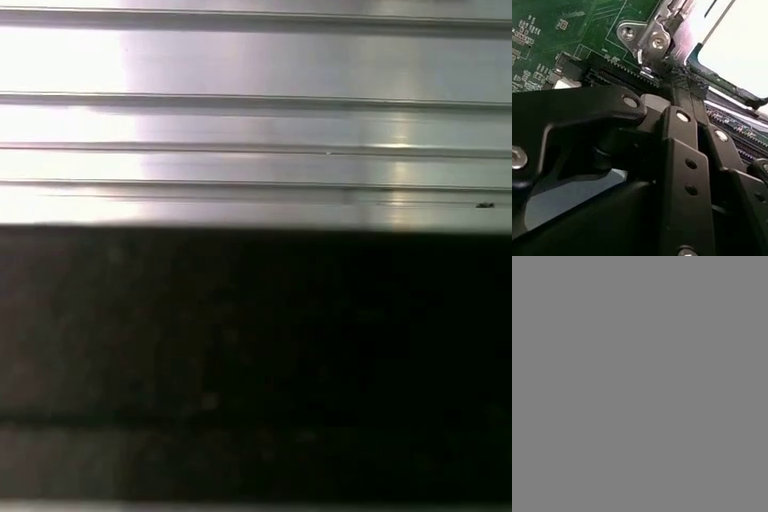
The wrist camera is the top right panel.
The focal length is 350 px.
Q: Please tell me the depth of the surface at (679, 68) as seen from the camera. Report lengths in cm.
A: 14.9 cm
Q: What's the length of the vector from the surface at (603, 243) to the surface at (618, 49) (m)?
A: 0.100 m
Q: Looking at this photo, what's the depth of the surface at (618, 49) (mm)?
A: 152 mm
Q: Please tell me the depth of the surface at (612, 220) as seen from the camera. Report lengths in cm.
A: 7.5 cm
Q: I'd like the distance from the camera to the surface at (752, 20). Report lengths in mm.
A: 133 mm
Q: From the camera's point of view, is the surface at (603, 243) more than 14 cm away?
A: nope
